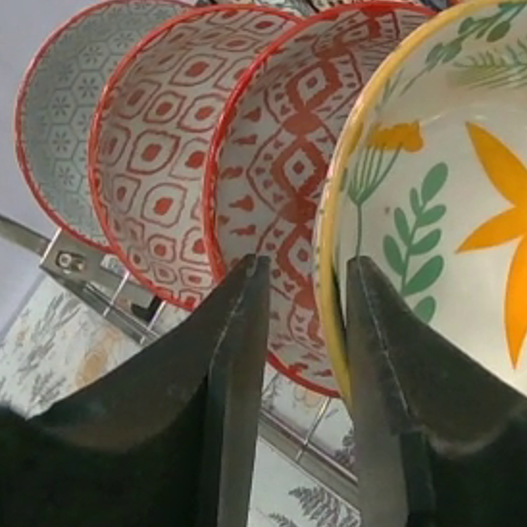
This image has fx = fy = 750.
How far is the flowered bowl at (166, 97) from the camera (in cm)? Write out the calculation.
Actual span ≈ 9.4 cm
Opposite edges: (131, 270), (216, 6)
Span in the image = sqrt((216 - 131)^2 + (270 - 6)^2) = 277 px
Distance from the camera = focal length * actual span / span in the image = 750 * 9.4 / 277 = 25.5 cm
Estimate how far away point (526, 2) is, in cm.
16.6
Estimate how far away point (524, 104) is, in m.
0.192
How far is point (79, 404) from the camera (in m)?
0.078
